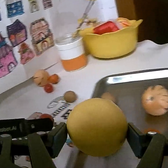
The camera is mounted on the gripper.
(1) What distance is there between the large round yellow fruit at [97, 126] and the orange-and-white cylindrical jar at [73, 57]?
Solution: 39.3 cm.
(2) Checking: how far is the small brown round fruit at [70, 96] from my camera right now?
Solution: 36.2 cm.
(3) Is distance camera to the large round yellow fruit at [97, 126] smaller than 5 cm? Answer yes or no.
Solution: No.
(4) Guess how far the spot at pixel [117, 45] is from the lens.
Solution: 48.4 cm.
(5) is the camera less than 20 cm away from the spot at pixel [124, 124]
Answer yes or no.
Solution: Yes.
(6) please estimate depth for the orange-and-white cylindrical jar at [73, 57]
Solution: 49.3 cm.
